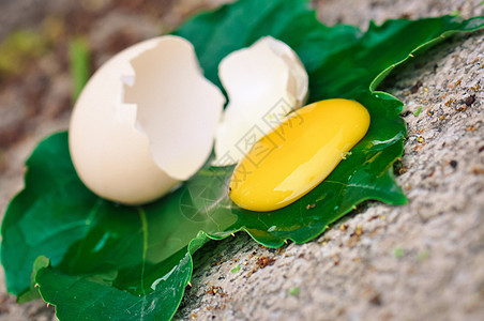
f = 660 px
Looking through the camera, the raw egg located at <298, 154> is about 17cm away.
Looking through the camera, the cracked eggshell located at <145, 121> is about 21cm away.
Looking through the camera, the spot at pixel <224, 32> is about 23cm away.
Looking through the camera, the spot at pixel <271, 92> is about 20cm away.
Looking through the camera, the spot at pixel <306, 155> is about 17cm away.
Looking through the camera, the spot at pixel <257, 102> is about 20cm away.
